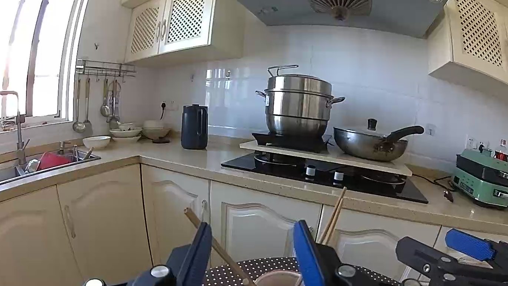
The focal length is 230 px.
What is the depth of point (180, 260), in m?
0.086
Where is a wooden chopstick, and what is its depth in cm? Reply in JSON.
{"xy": [227, 259], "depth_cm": 22.0}
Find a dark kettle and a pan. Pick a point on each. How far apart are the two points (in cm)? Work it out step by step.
Dark kettle: pixel (194, 119), depth ~ 111.9 cm
Pan: pixel (367, 145), depth ~ 71.5 cm
Offset in the image plane ~ 71.1 cm
Depth offset = 111.9 - 71.5 = 40.4 cm
Total distance = sqrt(offset in the image plane**2 + depth offset**2) = sqrt(71.1**2 + 40.4**2) = 81.8 cm
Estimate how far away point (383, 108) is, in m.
0.998
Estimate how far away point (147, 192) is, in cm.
100.5
